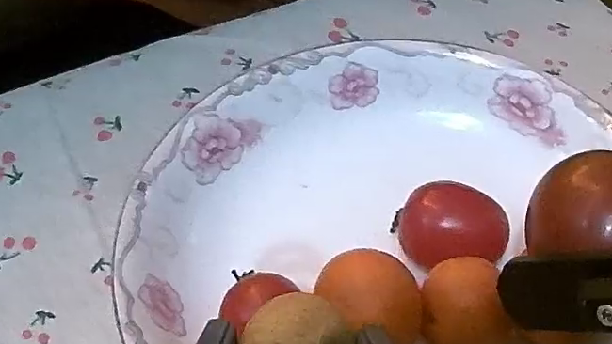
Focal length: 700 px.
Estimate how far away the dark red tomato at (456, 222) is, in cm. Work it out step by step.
Physical size ≈ 3.5 cm
Endpoints: (394, 229), (507, 217)
Apparent size = sqrt((507 - 394)^2 + (229 - 217)^2) = 114 px
Distance = focal length * physical size / apparent size = 700 * 3.5 / 114 = 21.5 cm
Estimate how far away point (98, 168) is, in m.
0.267
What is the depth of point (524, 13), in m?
0.334
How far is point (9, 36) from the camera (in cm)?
35.6
